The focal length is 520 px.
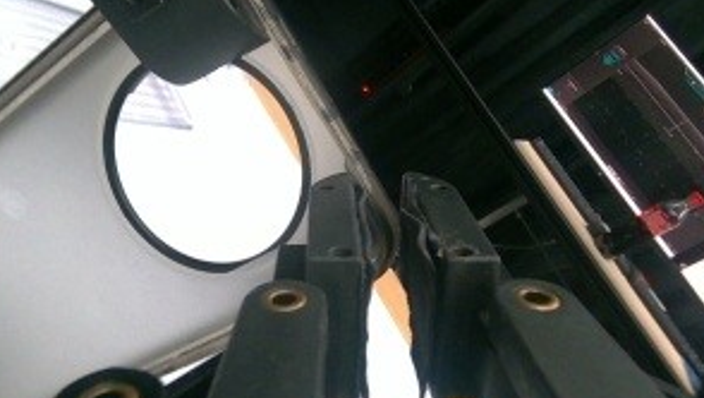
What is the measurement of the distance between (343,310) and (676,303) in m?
2.00

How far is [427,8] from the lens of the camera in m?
1.75

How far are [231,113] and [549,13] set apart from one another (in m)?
1.74

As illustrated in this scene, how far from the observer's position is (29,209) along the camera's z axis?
123 millimetres

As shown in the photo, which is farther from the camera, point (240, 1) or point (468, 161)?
point (468, 161)

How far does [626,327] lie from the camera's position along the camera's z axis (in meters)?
1.04

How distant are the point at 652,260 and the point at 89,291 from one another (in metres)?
1.86

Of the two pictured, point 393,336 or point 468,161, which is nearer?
point 393,336

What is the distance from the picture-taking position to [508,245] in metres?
1.82

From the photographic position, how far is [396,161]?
6.983ft

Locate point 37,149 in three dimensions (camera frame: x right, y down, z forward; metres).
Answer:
(-0.076, -0.012, 0.121)

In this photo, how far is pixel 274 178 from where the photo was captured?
43.4cm

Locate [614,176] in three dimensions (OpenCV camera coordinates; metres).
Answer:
(0.754, -0.066, 1.522)

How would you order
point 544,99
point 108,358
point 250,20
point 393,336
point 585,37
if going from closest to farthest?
point 250,20, point 108,358, point 393,336, point 544,99, point 585,37

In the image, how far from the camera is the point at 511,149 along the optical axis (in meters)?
1.10

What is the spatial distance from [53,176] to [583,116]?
1.62 meters

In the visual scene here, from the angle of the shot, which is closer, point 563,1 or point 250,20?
point 250,20

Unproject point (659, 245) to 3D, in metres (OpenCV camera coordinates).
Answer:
(0.860, 0.130, 1.488)

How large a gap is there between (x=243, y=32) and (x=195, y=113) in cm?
31.2

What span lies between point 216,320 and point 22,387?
66 mm

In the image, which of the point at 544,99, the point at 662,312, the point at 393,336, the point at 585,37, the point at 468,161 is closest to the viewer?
the point at 393,336

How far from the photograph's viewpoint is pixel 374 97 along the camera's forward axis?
155.9 centimetres

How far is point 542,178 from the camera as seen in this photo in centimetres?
124.9
